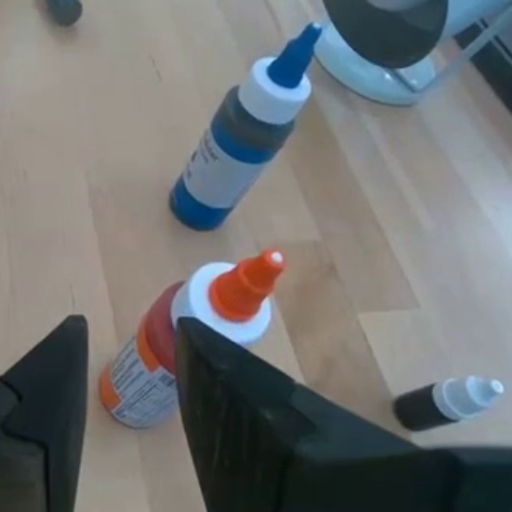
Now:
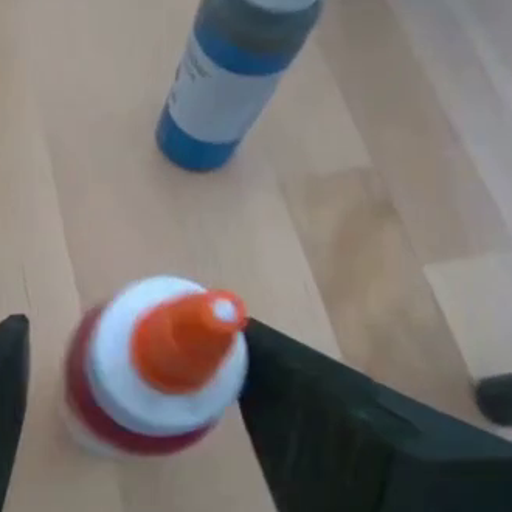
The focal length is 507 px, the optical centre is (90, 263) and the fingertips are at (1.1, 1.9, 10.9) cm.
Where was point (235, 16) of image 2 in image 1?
[240, 122]
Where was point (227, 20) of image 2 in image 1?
[234, 124]
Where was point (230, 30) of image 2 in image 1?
[236, 131]
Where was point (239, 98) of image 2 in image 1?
[236, 178]
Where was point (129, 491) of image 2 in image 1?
[148, 457]
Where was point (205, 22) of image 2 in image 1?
[220, 123]
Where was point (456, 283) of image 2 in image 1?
[380, 328]
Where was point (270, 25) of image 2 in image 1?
[262, 131]
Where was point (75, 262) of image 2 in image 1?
[108, 285]
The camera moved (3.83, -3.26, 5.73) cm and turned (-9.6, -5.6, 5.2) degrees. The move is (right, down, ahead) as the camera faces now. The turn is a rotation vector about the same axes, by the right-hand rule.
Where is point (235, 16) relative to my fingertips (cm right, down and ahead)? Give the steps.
Same point in image 1: (240, 122)
Lens distortion: small
Without the rotation = (240, 122) rotated by (9.6, 5.6, -5.2) degrees = (289, 1)
Shift in x = 289 - 235 = 54 px
Pixels from centre = 289 - 90 = 199 px
Depth = (focal length * move right - pixels from centre * move ahead) / shift = (507 * 3.83 - 199 * 5.73) / 54 = (1941.81 - 1140.27) / 54 = 801.54 / 54 = 14.8 cm
Right of the camera = (x - centre x) * depth / focal length = (235 - 90) * 14.8 / 507 = 4.2 cm
Down from the camera = (y - centre y) * depth / focal length = (16 - 263) * 14.8 / 507 = -7.2 cm
Offset = (right, down, depth) - fingertips = (4.2, -7.2, 14.8) - (1.1, 1.9, 10.9) = (3.1, -9.1, 3.9) cm
Between the fingers? no
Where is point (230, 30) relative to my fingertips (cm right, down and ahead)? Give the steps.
Same point in image 1: (236, 131)
Lens distortion: small
Without the rotation = (236, 131) rotated by (9.6, 5.6, -5.2) degrees = (285, 12)
Shift in x = 285 - 230 = 55 px
Pixels from centre = 285 - 90 = 195 px
Depth = (focal length * move right - pixels from centre * move ahead) / shift = (507 * 3.83 - 195 * 5.73) / 55 = (1941.81 - 1117.35) / 55 = 824.46 / 55 = 15.0 cm
Right of the camera = (x - centre x) * depth / focal length = (230 - 90) * 15.0 / 507 = 4.1 cm
Down from the camera = (y - centre y) * depth / focal length = (30 - 263) * 15.0 / 507 = -6.9 cm
Offset = (right, down, depth) - fingertips = (4.1, -6.9, 15.0) - (1.1, 1.9, 10.9) = (3.0, -8.8, 4.1) cm
Between the fingers? no
